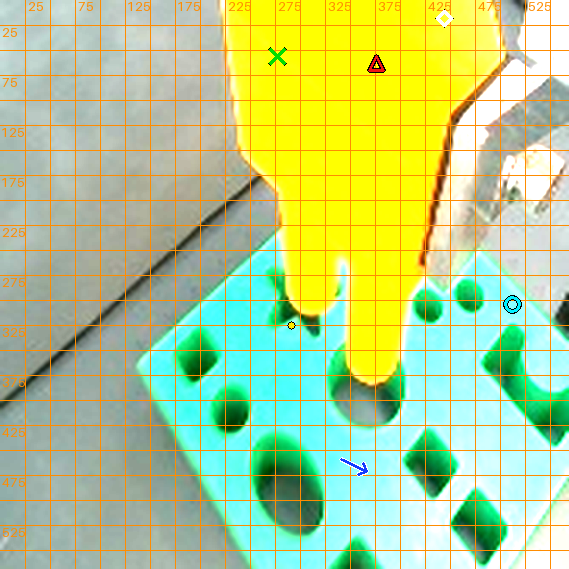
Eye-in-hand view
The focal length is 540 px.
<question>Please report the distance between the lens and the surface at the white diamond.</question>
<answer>12.9 cm.</answer>
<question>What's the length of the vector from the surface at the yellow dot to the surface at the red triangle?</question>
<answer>26.7 cm.</answer>
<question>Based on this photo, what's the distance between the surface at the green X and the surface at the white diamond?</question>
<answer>4.2 cm.</answer>
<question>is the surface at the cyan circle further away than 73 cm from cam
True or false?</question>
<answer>False.</answer>
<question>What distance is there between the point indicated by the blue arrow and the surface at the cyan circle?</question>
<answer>14.4 cm.</answer>
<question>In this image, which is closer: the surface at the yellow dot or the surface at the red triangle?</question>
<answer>The surface at the red triangle.</answer>
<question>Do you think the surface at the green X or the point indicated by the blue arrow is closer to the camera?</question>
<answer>The surface at the green X.</answer>
